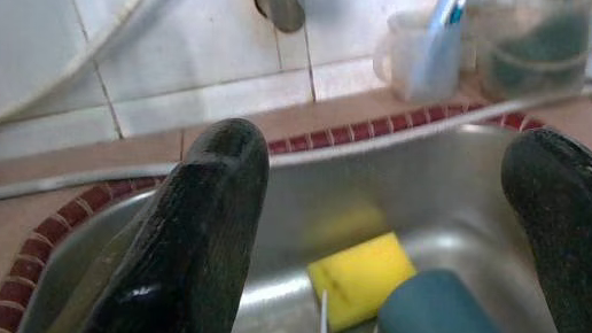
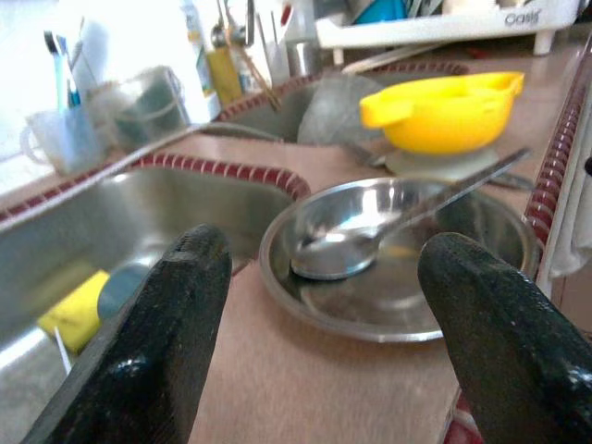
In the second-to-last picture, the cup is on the right.
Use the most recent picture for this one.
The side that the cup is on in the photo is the left.
